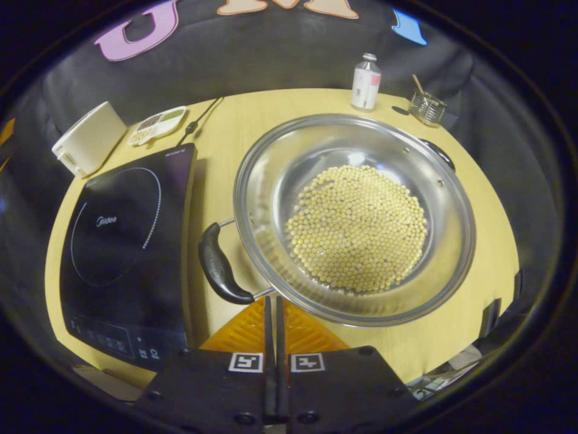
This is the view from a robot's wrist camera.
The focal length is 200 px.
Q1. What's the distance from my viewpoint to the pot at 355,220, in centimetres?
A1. That's 23.2 cm.

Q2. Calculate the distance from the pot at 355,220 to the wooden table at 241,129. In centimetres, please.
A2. 29.1 cm or so.

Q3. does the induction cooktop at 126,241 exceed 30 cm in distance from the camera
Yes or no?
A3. no

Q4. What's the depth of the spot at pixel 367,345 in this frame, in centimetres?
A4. 16.0 cm, roughly.

